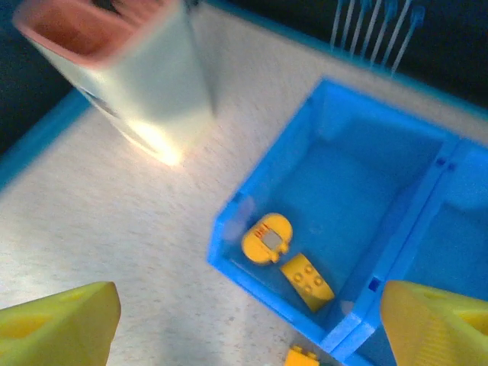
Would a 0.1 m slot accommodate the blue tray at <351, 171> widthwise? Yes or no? no
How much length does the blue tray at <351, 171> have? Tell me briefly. A ruler laid along the blue tray at <351, 171> would read about 0.243 m.
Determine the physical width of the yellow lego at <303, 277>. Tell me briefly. The real width of the yellow lego at <303, 277> is roughly 0.031 m.
